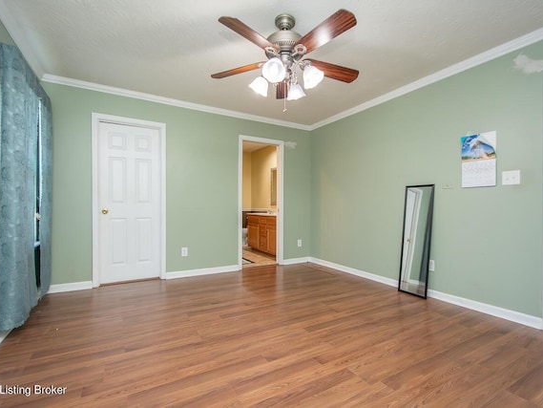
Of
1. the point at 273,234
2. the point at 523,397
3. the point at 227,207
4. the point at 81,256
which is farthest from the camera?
the point at 273,234

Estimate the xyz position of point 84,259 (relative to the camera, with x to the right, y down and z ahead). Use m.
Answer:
(-2.30, 0.68, 3.23)

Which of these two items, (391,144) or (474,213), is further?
(391,144)

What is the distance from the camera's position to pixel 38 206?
2.77 meters

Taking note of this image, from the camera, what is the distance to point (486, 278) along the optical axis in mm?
2625

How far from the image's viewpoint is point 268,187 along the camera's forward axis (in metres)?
6.58

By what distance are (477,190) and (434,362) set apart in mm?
1755

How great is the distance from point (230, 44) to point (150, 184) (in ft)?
7.16

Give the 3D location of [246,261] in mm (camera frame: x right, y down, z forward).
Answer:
(-464, 1061, 4945)

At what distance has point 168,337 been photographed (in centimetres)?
208

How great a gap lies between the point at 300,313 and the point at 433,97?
2.78 metres

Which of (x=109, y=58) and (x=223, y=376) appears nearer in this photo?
(x=223, y=376)

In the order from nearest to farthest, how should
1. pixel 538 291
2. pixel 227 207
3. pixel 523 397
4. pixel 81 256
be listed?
1. pixel 523 397
2. pixel 538 291
3. pixel 81 256
4. pixel 227 207

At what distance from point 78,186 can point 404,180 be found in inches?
158

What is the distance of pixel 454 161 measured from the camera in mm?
2866

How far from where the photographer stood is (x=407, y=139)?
10.9 feet

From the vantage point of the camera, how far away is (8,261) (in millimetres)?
1887

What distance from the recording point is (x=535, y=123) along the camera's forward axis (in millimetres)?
2314

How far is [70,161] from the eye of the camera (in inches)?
124

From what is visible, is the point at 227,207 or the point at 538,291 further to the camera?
the point at 227,207

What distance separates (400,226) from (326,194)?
1.43m

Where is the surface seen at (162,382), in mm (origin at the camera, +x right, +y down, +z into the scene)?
(-638, 1044, 1551)

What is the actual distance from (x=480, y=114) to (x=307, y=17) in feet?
6.38
